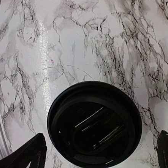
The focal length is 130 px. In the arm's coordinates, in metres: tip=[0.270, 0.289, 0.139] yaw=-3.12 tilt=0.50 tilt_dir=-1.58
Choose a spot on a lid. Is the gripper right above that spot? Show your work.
Lid: pixel (103, 152)
Spot straight below the gripper: (101, 139)
Gap right in the picture ≈ 0.001 m
Gap up in the picture ≈ -0.013 m
Picture right, in the arm's axes = (cos(yaw), sin(yaw)) = (cos(-3.12), sin(-3.12)) = (-1.000, -0.022)
Picture up, in the arm's axes = (-sin(yaw), cos(yaw)) = (0.022, -1.000)
Move = gap right * picture right + gap up * picture up = 0.001 * (-1.000, -0.022) + (-0.013) * (0.022, -1.000) = (-0.001, 0.013) m
New position = tip + move = (0.270, 0.289) + (-0.001, 0.013) = (0.269, 0.302) m
Distance to move = sqrt((-0.001)^2 + 0.013^2) = 0.013 m
Lined up (within 0.02 m)? 0.013 < 0.02, so yes
